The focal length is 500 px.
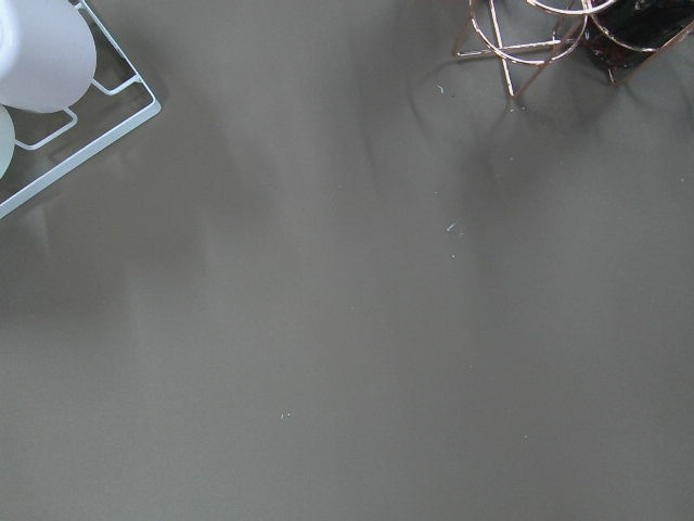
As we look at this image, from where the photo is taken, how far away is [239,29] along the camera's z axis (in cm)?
40.5

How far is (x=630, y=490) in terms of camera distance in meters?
0.375

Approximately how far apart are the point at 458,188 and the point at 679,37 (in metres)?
0.186

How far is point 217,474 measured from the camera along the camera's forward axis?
0.362 metres

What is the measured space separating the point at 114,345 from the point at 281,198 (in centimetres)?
16.4

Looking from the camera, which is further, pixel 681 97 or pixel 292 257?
pixel 681 97

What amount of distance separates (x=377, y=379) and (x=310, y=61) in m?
0.256

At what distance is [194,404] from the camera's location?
1.204 feet

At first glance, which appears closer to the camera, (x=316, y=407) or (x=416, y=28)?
(x=316, y=407)

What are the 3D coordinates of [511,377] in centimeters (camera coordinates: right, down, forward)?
(12.4, 8.6, 38.1)

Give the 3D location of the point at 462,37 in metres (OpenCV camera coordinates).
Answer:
(0.093, -0.183, 0.409)

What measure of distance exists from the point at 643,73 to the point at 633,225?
0.428ft

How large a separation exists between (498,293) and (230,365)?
210 mm

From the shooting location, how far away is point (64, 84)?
0.988ft

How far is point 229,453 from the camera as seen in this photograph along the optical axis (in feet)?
1.195

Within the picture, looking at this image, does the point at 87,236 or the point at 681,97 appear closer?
the point at 87,236

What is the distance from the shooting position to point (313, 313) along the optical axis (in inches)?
14.95

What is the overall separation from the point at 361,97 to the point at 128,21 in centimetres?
19.5

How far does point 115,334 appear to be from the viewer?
370mm

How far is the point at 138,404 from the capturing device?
14.37 inches

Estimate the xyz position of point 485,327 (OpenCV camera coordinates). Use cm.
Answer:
(10.5, 4.9, 38.5)
